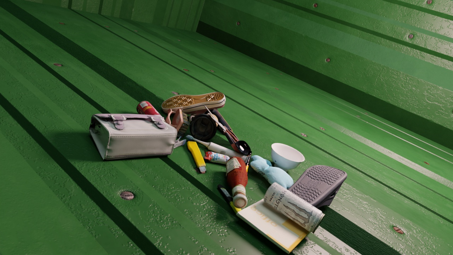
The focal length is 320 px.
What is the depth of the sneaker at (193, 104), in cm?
122.7
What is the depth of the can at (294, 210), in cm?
81.1
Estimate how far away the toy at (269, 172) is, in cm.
98.8
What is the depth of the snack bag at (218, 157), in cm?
99.0
